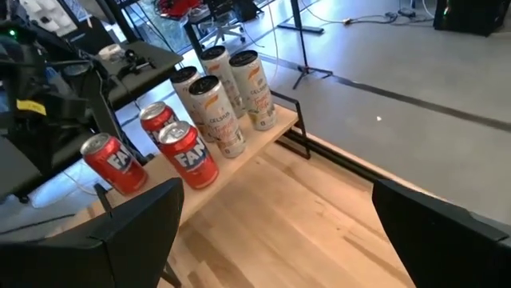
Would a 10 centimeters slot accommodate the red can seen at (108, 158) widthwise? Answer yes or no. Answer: yes
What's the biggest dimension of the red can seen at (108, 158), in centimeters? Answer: 13.1 centimeters
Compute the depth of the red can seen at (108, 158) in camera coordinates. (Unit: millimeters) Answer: 453 millimeters
